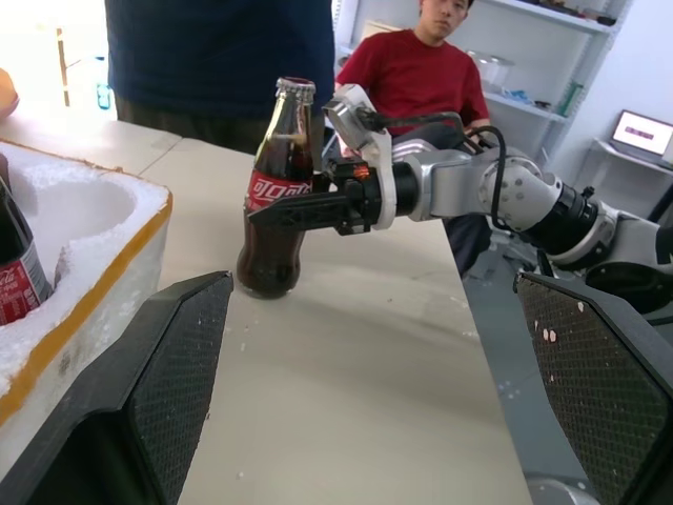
<question>Find the distance between the lone bottle located at [276, 189] and the camera. Report lengths in centimetres. Answer in JSON.</question>
<answer>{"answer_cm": 32.9}</answer>
<question>What depth does the camera see pixel [172, 142] at in centimetres? Answer in JSON.</question>
<answer>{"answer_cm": 68.2}</answer>
<question>Tell me the distance from the viewpoint to pixel [396, 328]. Report lengths in centimetres. Answer in JSON.</question>
<answer>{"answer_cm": 38.2}</answer>
<question>Work out whether pixel [531, 325] or pixel [432, 281] is the more distant one. Answer in JSON.</question>
<answer>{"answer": "pixel [432, 281]"}</answer>
<question>Which of these is closer to the viewer: pixel [162, 281] or pixel [93, 312]? Answer in JSON.</question>
<answer>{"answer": "pixel [93, 312]"}</answer>
<question>Pixel [355, 349] — depth in centimetres? Answer in JSON.</question>
<answer>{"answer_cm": 34.7}</answer>
<question>need distance pixel [162, 281] to the lone bottle located at [276, 189]
Report lengths in centimetres. Answer in JSON.</question>
<answer>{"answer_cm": 13.1}</answer>
